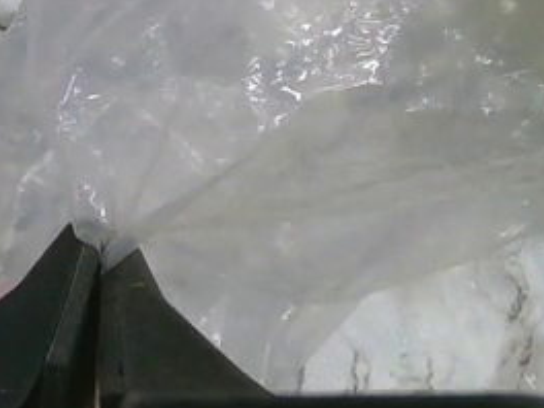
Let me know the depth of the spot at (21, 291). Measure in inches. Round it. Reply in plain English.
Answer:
The distance from the camera to the spot at (21, 291) is 4 inches.
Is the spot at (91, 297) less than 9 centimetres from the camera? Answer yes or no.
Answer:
No
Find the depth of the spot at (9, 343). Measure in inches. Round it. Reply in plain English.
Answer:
The z-distance from the camera to the spot at (9, 343) is 3 inches.
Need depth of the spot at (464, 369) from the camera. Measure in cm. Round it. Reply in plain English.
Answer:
Measured from the camera, the spot at (464, 369) is 35 centimetres away.
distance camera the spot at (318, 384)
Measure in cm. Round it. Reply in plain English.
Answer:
The spot at (318, 384) is at a depth of 33 centimetres.
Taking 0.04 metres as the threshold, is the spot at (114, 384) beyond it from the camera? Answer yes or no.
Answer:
Yes
